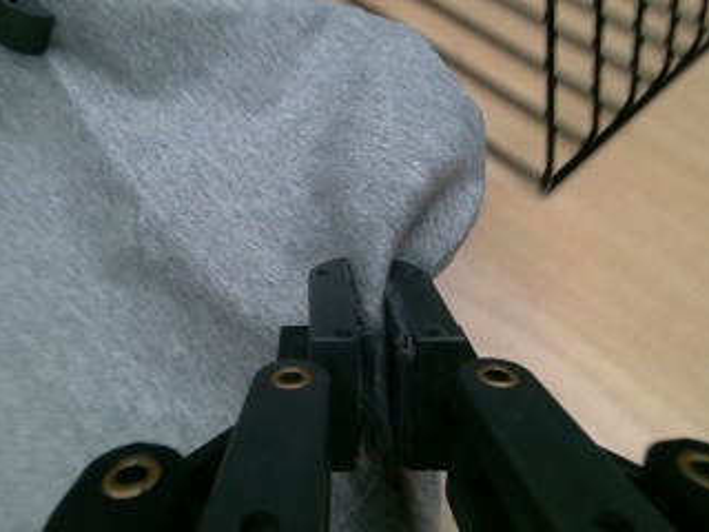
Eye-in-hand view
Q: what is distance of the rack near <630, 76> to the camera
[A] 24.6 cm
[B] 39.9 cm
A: A
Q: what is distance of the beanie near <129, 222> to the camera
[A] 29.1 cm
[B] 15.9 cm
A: B
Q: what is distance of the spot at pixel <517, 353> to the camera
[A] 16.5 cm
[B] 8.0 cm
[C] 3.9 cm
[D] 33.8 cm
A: A
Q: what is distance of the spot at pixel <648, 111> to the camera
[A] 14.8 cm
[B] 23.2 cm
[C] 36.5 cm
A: B
